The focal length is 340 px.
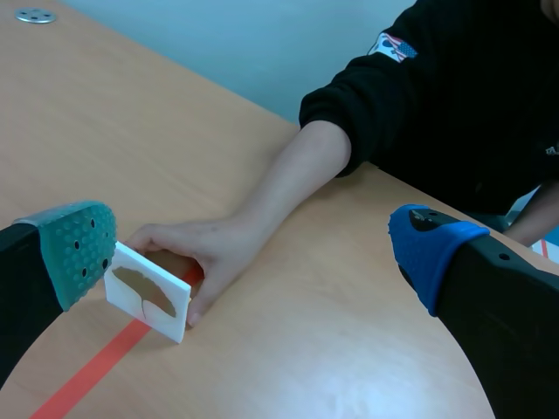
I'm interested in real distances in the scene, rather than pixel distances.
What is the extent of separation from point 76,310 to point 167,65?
1.780ft

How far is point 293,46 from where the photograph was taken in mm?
1001

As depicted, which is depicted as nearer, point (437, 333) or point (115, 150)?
point (437, 333)

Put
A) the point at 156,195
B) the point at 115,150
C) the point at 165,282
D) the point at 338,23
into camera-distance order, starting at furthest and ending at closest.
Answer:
the point at 338,23, the point at 115,150, the point at 156,195, the point at 165,282

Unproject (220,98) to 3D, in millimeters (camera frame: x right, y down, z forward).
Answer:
(-125, -212, 660)

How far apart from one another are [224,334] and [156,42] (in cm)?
88.6

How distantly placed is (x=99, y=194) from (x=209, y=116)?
0.817 ft

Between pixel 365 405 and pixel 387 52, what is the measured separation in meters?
0.471

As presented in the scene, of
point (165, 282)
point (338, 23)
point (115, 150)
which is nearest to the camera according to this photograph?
point (165, 282)

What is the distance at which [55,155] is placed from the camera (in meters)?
0.462

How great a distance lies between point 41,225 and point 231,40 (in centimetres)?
102.6

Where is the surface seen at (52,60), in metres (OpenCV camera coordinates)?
(-0.429, -0.272, 0.623)

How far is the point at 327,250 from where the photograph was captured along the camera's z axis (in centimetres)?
46.0

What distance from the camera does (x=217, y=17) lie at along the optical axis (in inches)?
36.47

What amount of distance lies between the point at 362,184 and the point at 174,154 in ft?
1.009

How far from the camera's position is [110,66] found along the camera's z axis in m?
0.652

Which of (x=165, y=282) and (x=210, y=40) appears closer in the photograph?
(x=165, y=282)

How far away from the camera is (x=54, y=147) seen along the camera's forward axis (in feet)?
1.553

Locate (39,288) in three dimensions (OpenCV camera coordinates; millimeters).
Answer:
(-59, 19, 81)

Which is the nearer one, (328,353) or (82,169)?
(328,353)

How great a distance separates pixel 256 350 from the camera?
345mm

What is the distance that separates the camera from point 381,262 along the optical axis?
468mm

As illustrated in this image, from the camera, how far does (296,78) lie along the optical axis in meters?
1.069
